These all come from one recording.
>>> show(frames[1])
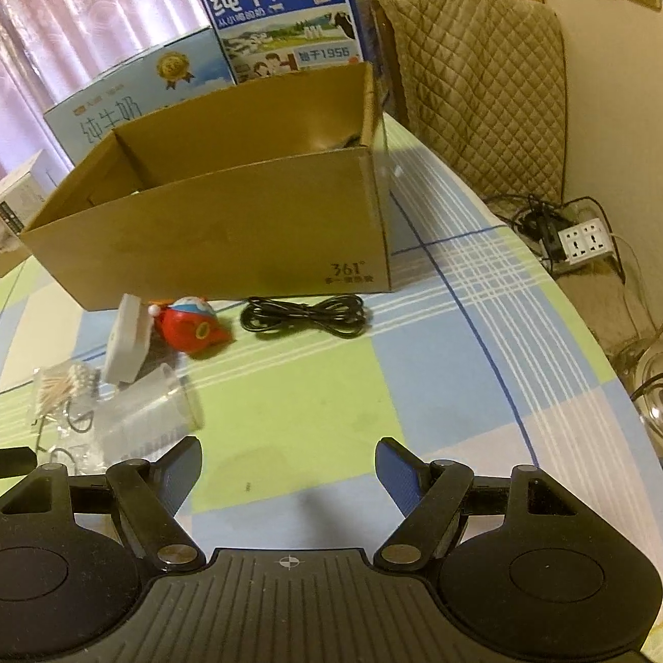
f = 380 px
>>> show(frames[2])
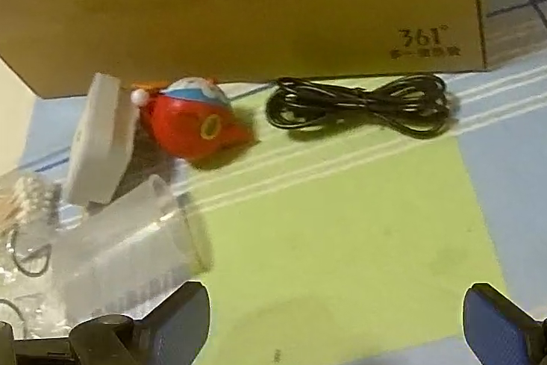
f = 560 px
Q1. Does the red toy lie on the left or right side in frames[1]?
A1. left

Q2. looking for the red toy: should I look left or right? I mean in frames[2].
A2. left

